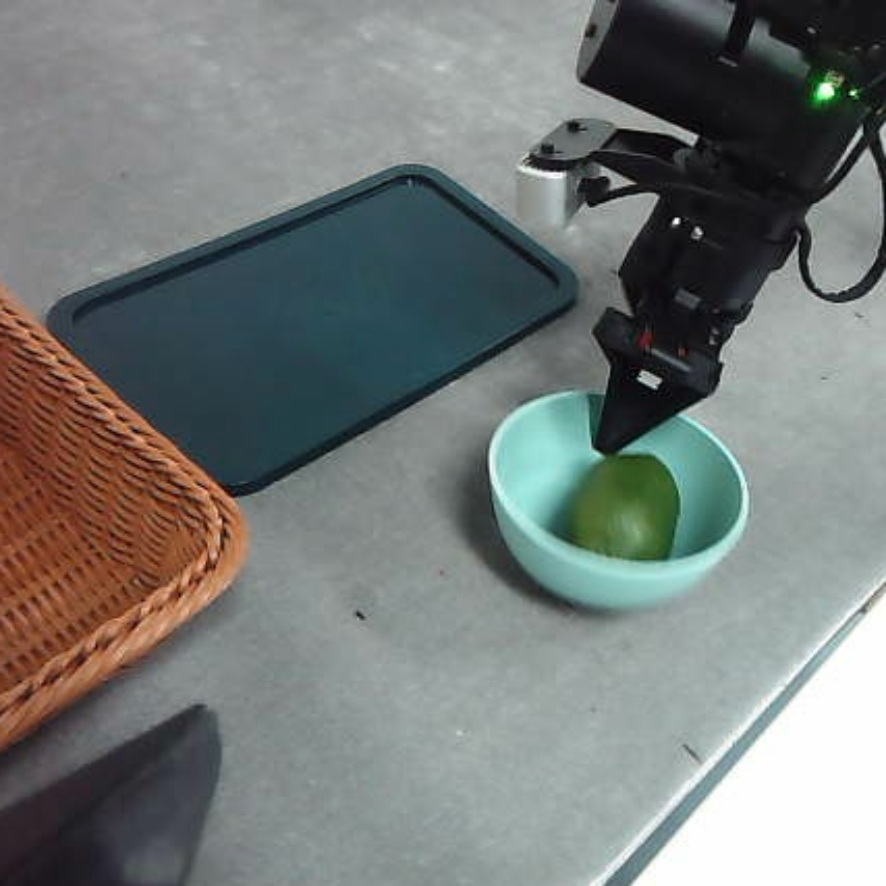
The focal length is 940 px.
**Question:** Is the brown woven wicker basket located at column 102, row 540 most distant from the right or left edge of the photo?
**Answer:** right

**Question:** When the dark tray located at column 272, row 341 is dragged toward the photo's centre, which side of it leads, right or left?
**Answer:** right

